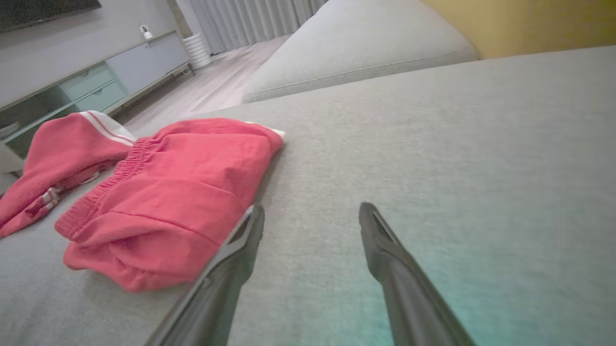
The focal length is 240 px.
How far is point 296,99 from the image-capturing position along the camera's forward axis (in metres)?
0.338

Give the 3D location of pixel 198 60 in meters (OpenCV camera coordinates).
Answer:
(-1.429, -1.717, 3.046)

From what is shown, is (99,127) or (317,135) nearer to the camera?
(317,135)

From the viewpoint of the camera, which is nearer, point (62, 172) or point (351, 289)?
point (351, 289)

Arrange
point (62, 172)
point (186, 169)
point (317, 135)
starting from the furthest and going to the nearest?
point (62, 172) > point (317, 135) > point (186, 169)

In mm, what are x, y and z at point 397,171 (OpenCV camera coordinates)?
(64, -15, 169)

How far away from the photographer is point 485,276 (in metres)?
0.111

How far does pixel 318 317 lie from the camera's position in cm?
12.1

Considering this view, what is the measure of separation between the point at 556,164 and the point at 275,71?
58.8 centimetres

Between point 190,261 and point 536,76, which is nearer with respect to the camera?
point 190,261

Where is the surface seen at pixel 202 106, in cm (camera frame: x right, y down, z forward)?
(-80.8, -65.7, 179.7)

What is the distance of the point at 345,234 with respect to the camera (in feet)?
0.481

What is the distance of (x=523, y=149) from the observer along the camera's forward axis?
153 mm

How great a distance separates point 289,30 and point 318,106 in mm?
3747

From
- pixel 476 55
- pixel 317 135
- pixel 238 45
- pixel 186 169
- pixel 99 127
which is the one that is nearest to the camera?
pixel 186 169

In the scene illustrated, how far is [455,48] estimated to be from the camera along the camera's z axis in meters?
0.463

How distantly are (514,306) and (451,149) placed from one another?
109 millimetres

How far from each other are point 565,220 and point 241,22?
420.4cm

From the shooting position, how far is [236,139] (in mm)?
199

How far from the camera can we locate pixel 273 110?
1.070 ft

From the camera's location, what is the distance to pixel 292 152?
0.737 feet

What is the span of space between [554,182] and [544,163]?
0.056 ft

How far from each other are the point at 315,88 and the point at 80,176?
0.451 meters
